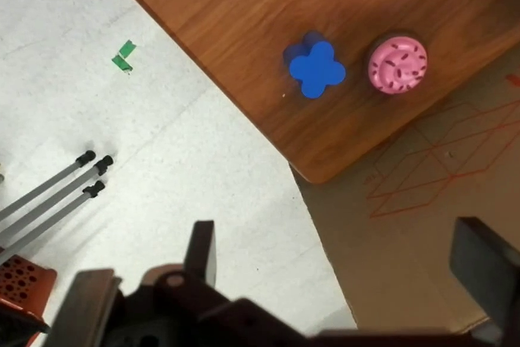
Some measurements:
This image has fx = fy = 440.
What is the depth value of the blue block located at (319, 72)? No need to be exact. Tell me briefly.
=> The camera is 33 cm from the blue block located at (319, 72).
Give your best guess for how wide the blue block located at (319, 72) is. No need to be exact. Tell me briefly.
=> The blue block located at (319, 72): about 3 cm.
